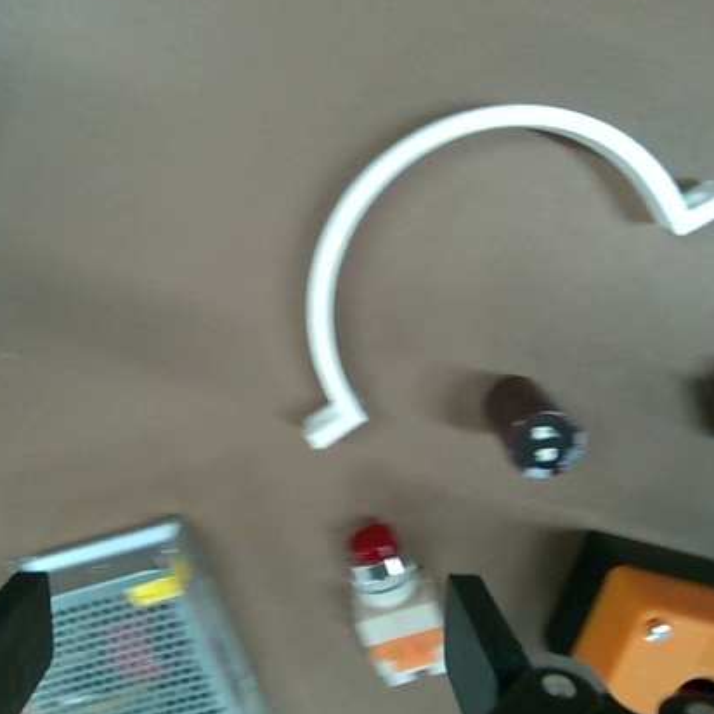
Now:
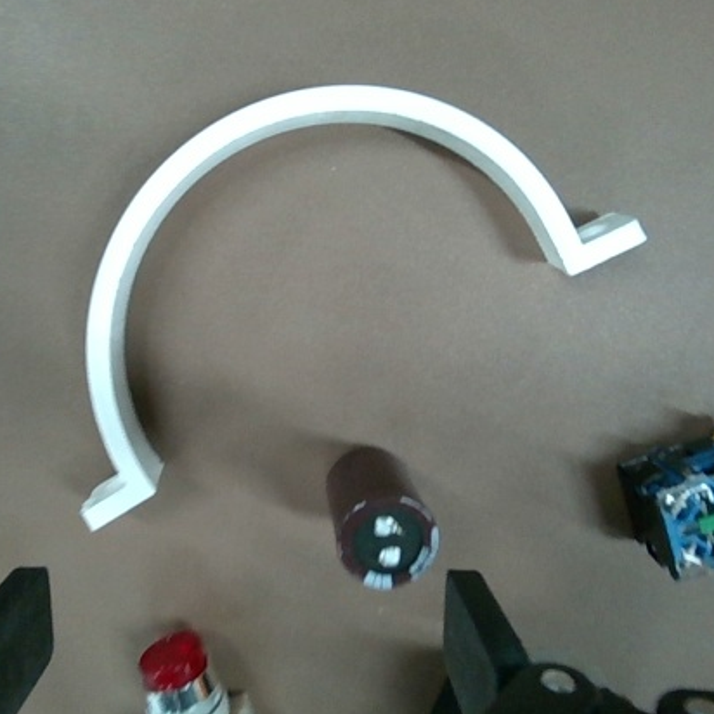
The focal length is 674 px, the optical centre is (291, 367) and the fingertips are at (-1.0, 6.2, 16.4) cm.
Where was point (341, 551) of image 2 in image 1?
[507, 453]
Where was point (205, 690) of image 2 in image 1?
[400, 563]
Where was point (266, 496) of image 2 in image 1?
[436, 419]
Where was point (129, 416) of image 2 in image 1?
[339, 364]
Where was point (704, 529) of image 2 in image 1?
out of view
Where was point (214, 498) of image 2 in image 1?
[397, 423]
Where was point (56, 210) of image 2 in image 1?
[272, 214]
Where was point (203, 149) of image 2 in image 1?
[390, 163]
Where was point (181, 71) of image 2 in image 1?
[363, 101]
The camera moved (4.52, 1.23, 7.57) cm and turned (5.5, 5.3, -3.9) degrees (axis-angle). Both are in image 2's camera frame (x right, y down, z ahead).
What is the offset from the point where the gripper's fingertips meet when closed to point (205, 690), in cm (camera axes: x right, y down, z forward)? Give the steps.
Match in image 1: (400, 563)
Lens distortion: small
Corrected for the turn = (400, 563) rotated by (-5.5, -5.3, 3.9) degrees = (323, 638)
Parallax in x = 323 - 205 = 118 px
Pixels from centre = 323 - 291 = 32 px
Depth = (focal length * move right - pixels from centre * move ahead) / parallax = (674 * 4.52 - 32 * 7.57) / 118 = (3046.48 - 242.24) / 118 = 2804.24 / 118 = 23.8 cm
Right of the camera = (x - centre x) * depth / focal length = (205 - 291) * 23.8 / 674 = -3.0 cm
Down from the camera = (y - centre y) * depth / focal length = (690 - 367) * 23.8 / 674 = 11.4 cm
Offset = (right, down, depth) - fingertips = (-3.0, 11.4, 23.8) - (-1.0, 6.2, 16.4) = (-2.0, 5.2, 7.4) cm
Between the fingers? no
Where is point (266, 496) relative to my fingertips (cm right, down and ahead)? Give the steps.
Match in image 1: (436, 419)
Lens distortion: small
Corrected for the turn = (436, 419) rotated by (-5.5, -5.3, 3.9) degrees = (367, 491)
Parallax in x = 367 - 266 = 101 px
Pixels from centre = 367 - 291 = 76 px
Depth = (focal length * move right - pixels from centre * move ahead) / parallax = (674 * 4.52 - 76 * 7.57) / 101 = (3046.48 - 575.32) / 101 = 2471.16 / 101 = 24.5 cm
Right of the camera = (x - centre x) * depth / focal length = (266 - 291) * 24.5 / 674 = -0.9 cm
Down from the camera = (y - centre y) * depth / focal length = (496 - 367) * 24.5 / 674 = 4.7 cm
Offset = (right, down, depth) - fingertips = (-0.9, 4.7, 24.5) - (-1.0, 6.2, 16.4) = (0.1, -1.5, 8.1) cm
Between the fingers? no
